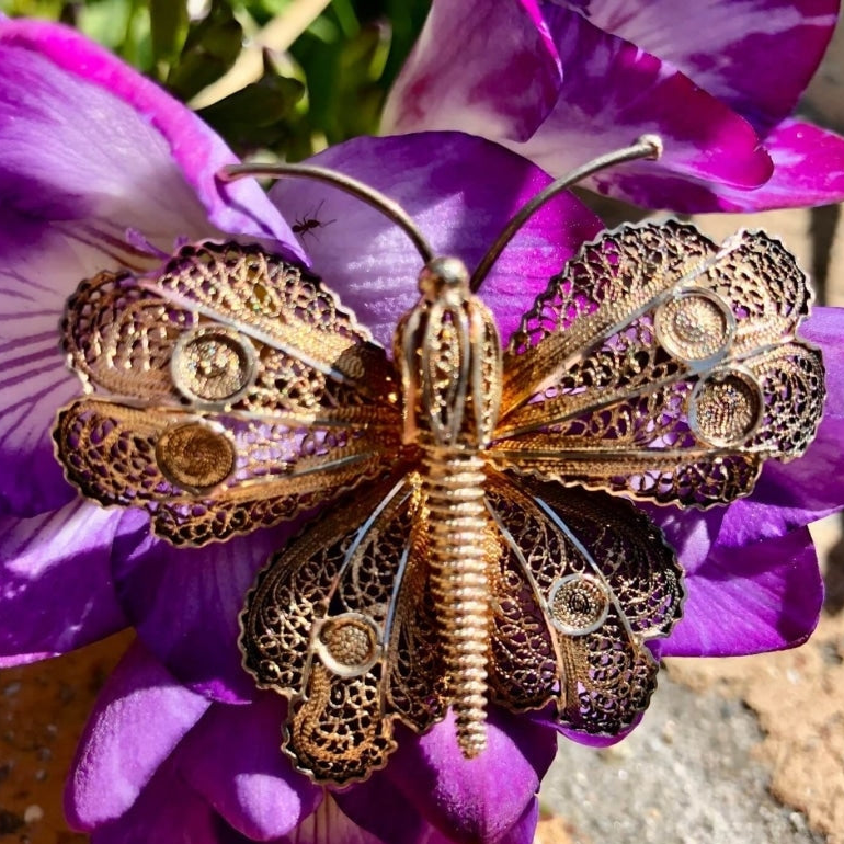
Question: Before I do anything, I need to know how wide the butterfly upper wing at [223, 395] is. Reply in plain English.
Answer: The span of the butterfly upper wing at [223, 395] from edge to edge is 0.019 meters.

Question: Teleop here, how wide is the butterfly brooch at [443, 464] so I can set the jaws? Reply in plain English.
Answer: The width of the butterfly brooch at [443, 464] is 0.050 meters.

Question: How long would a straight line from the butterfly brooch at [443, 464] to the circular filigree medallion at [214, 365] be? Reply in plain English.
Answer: As the crow flies, the butterfly brooch at [443, 464] to the circular filigree medallion at [214, 365] is 0.017 meters.

